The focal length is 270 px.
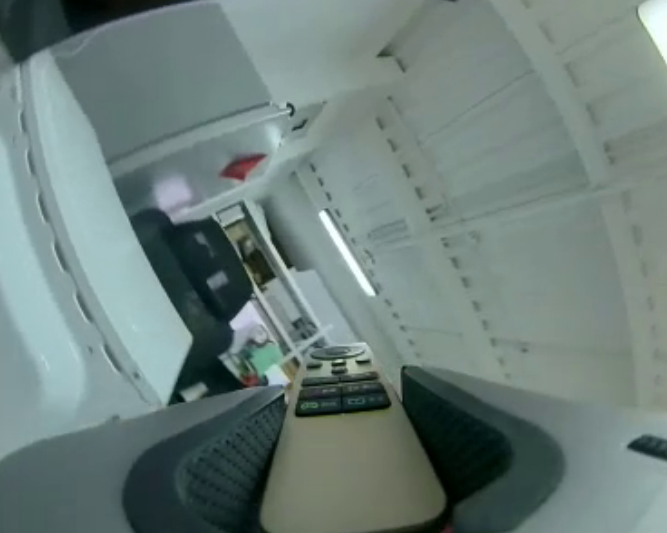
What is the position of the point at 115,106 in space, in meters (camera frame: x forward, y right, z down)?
(0.546, -0.595, -0.417)

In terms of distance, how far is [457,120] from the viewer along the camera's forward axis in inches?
65.89

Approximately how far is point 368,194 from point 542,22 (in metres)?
2.257

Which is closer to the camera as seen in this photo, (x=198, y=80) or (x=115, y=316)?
(x=115, y=316)

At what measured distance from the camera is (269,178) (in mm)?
3394

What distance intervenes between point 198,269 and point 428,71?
1951 millimetres

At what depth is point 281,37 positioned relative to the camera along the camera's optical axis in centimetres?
103.0

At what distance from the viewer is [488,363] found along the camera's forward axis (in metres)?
2.667

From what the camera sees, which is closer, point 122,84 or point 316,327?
point 122,84

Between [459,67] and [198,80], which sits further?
[459,67]

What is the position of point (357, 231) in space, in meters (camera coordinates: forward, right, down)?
(3.550, 0.322, -0.465)

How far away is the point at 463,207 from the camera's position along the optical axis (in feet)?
6.796

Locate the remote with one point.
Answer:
(348,455)

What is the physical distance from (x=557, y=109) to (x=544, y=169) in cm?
38.5

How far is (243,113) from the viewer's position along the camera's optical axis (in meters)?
0.694

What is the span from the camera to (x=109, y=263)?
245mm

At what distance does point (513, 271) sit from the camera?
1.986 metres

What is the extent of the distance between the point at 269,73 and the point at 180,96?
879 mm
